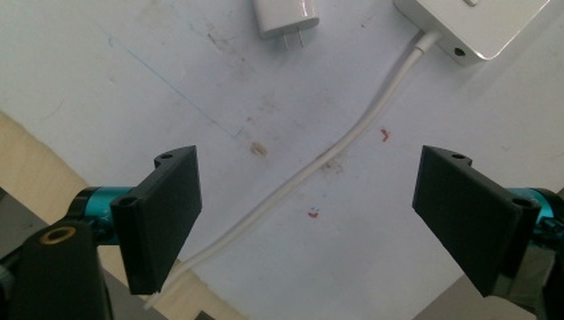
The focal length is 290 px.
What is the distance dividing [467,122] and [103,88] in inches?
12.87

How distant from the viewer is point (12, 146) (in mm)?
294

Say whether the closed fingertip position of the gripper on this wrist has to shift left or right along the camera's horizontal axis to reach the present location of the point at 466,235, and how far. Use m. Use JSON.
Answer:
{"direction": "right", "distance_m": 0.042}

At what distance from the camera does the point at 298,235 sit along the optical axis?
274 millimetres

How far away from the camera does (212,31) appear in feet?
0.819

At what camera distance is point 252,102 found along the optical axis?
10.11 inches

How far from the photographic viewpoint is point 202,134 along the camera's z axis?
266mm

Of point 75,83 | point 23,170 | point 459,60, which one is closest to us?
point 459,60

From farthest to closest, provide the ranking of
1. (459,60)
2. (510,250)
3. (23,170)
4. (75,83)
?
(23,170) > (75,83) > (459,60) > (510,250)

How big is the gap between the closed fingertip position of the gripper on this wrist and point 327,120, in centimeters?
14.9

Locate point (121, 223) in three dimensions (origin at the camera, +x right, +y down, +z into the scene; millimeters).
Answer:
(-38, 15, 69)

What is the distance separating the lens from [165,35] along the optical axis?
0.254 m

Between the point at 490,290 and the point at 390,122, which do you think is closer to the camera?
the point at 490,290

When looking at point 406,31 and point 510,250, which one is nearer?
point 510,250

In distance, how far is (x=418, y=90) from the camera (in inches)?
9.54

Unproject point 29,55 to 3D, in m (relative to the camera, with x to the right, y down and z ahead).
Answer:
(-0.236, -0.098, 0.269)

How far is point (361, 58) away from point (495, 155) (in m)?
0.142

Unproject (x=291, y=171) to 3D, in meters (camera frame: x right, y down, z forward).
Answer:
(0.009, 0.010, 0.264)

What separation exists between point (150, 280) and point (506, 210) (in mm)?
88

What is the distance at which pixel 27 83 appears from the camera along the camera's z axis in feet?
0.898

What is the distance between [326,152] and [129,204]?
20.4 centimetres

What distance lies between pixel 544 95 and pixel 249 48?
9.74 inches

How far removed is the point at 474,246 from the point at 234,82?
221mm

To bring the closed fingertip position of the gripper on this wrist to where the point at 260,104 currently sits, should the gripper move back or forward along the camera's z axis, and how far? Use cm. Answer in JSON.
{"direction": "forward", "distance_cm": 14.3}

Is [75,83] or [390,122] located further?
[75,83]

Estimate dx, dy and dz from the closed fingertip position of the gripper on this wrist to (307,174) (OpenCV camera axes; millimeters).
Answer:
(14, 5, 148)

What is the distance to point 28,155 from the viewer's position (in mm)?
295
